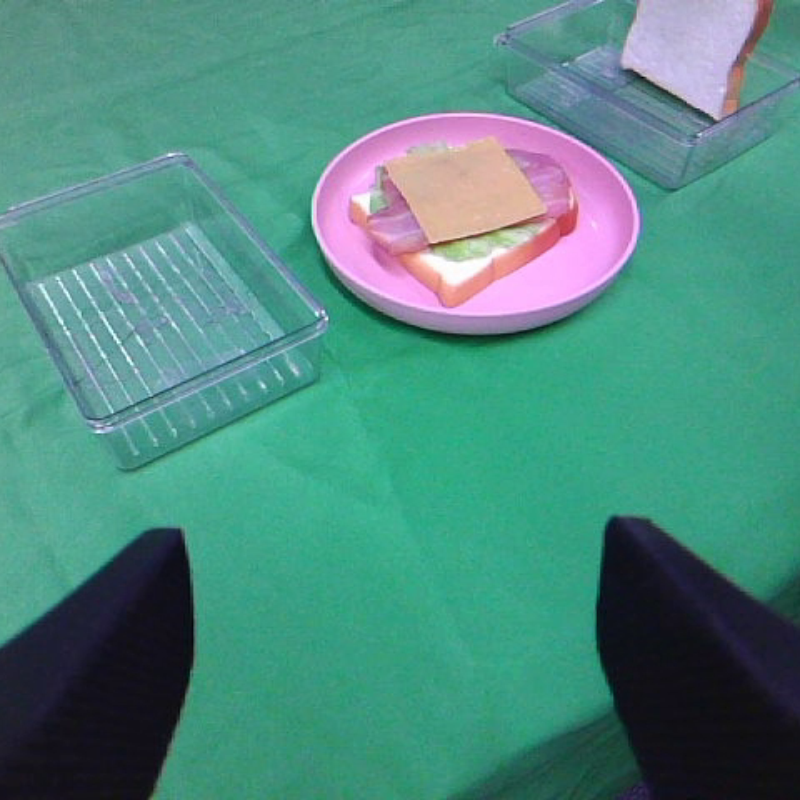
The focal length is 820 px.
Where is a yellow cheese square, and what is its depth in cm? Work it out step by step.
Location: (469, 190)
Edges: (407, 202), (524, 176)
Size in pixels = √((524 − 407)² + (202 − 176)²) = 120 px
Real size ≈ 8.1 cm
Distance from the camera = focal length × real size / size in pixels = 820 × 8.1 / 120 = 55.4 cm
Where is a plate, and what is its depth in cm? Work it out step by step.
Location: (547, 290)
Edges: (312, 223), (639, 223)
Size in pixels = 639 − 312 = 327 px
Real size ≈ 20.8 cm
Distance from the camera = focal length × real size / size in pixels = 820 × 20.8 / 327 = 52.2 cm
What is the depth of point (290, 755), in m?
0.341
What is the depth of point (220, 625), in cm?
37.8
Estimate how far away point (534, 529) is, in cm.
41.0
